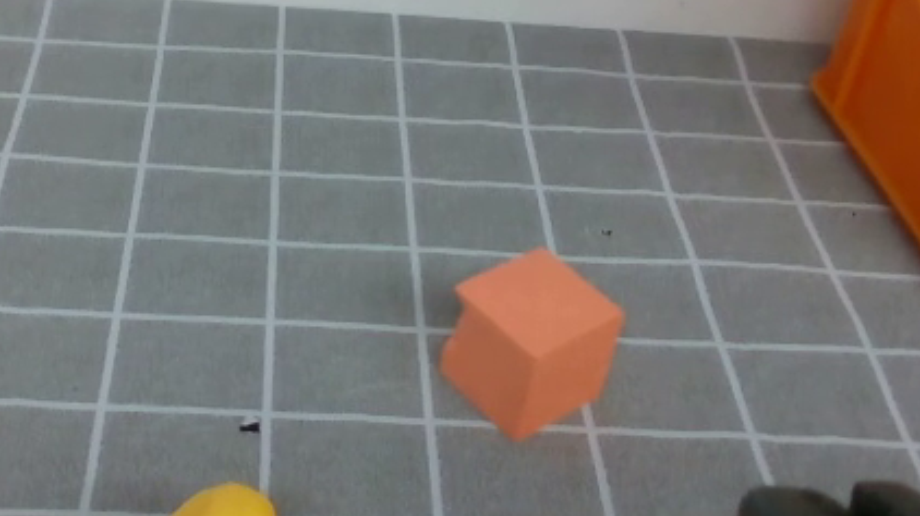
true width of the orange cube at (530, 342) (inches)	2.2
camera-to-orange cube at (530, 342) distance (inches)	14.8
